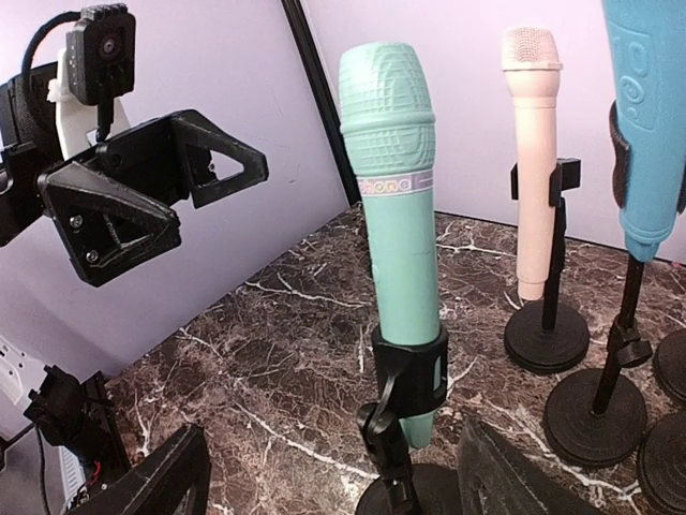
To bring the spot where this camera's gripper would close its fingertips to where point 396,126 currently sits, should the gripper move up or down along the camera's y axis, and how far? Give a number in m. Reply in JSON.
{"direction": "up", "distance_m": 0.107}

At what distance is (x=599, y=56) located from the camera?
358mm

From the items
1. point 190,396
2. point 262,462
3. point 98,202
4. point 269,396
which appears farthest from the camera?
point 190,396

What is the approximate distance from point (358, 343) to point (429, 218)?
352 millimetres

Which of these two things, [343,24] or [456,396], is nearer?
[456,396]

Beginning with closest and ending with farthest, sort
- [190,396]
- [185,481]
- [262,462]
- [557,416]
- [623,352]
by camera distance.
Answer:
[185,481] < [623,352] < [557,416] < [262,462] < [190,396]

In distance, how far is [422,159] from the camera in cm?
15.4

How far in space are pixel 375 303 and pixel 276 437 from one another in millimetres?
251

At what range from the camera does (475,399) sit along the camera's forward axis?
0.36 meters

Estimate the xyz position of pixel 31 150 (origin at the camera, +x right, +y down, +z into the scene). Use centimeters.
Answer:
(-22.9, -8.2, 20.5)

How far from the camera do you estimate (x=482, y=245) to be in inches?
23.13

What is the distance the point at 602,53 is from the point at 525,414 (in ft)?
1.55

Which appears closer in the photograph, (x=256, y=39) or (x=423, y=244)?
(x=423, y=244)

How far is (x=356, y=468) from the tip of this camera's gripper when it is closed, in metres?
0.29

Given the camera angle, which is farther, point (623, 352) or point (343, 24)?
point (343, 24)

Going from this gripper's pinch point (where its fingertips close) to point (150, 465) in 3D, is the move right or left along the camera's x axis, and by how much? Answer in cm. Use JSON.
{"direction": "left", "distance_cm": 4.2}

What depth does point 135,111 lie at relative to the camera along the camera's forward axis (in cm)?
55.5

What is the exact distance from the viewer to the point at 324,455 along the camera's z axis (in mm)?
360

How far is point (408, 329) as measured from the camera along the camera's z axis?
17.8 cm

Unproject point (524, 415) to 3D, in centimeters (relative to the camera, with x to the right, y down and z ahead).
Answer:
(19.9, 16.3, 32.2)

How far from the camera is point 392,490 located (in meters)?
0.18

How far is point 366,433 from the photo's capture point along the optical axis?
0.18 m

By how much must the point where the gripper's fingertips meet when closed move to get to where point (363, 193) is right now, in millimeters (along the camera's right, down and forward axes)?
(14, -82, 74)

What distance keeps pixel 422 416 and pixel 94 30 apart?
10.68 inches

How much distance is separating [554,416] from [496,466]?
0.30m

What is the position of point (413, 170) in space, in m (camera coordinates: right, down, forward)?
(0.035, -0.038, 0.154)

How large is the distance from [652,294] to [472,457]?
0.49m
